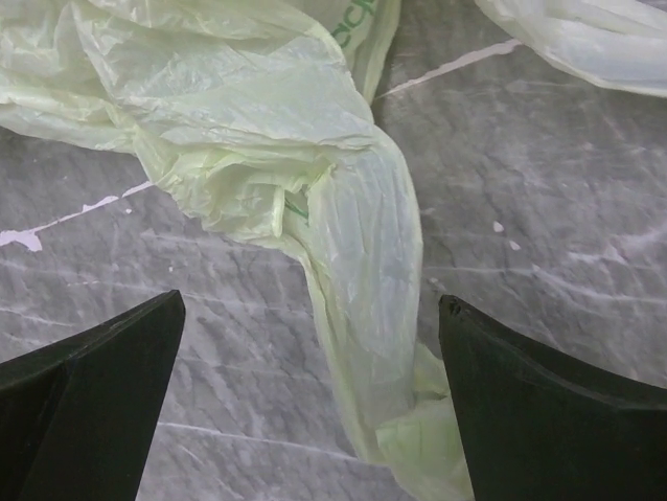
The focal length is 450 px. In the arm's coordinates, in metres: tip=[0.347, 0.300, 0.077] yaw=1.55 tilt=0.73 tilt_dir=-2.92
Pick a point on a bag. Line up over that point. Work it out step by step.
Bag: pixel (206, 86)
Where the gripper would land: (341, 266)
Offset right in the image ≈ -0.037 m
Offset up in the image ≈ 0.072 m
Image right, in the arm's axes = (cos(yaw), sin(yaw)) = (cos(1.55), sin(1.55)) = (0.021, 1.000)
Image up, in the arm's axes = (-sin(yaw), cos(yaw)) = (-1.000, 0.021)
Move = offset right · image right + offset up · image up = -0.037 · (0.021, 1.000) + 0.072 · (-1.000, 0.021) = (-0.073, -0.035) m
New position = tip + move = (0.347, 0.300) + (-0.073, -0.035) = (0.274, 0.265) m
Distance to move = √((-0.073)² + (-0.035)²) = 0.081 m
Lined up before the move (within 0.02 m)? 0.081 ≥ 0.02, so no
